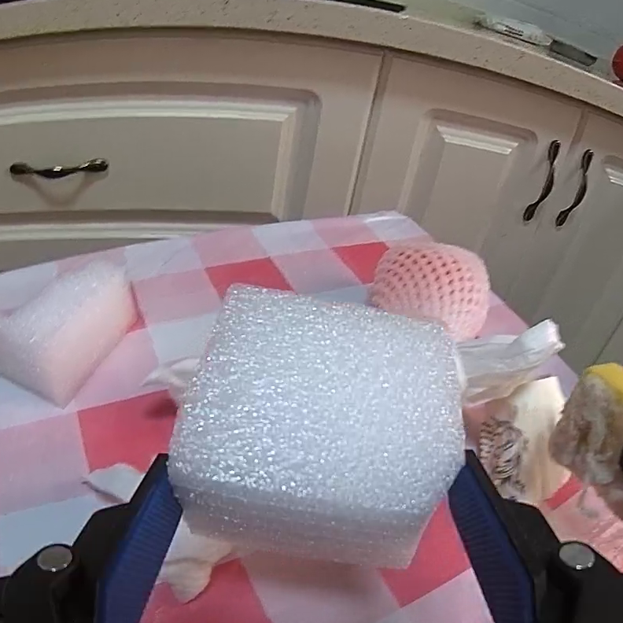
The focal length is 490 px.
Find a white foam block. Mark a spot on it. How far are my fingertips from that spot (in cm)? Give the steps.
Where the fingertips would meet: pixel (314, 466), depth ≈ 13.1 cm
White foam block: pixel (320, 418), depth ≈ 11.2 cm
Ahead = object depth − fingertip depth = 11.2 − 13.1 = -1.9 cm
Right of the fingertips ≈ 0.1 cm
Down from the fingertips ≈ -1.7 cm
Straight-line distance = √(ahead² + right² + down²) = √((-1.9)² + 0.1² + (-1.7)²) = 2.6 cm
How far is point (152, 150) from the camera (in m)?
0.51
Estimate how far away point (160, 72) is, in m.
0.45
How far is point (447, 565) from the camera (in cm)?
22.0
